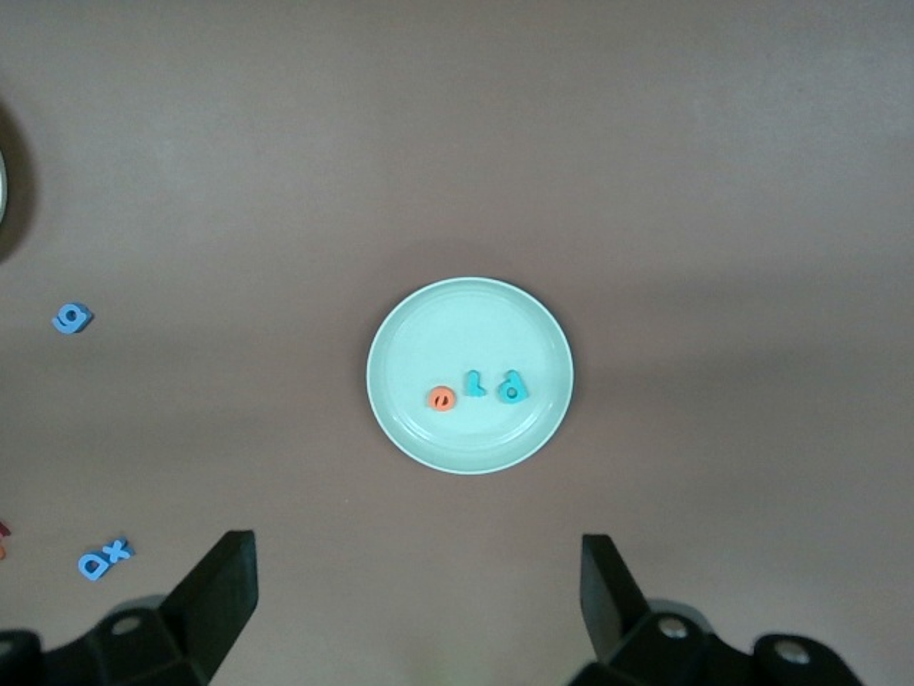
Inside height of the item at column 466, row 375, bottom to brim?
Approx. 17 mm

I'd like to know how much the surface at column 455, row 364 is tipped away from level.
Approx. 1°

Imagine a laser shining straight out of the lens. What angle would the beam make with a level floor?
Approx. 76°

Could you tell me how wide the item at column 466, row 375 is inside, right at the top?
Approx. 188 mm

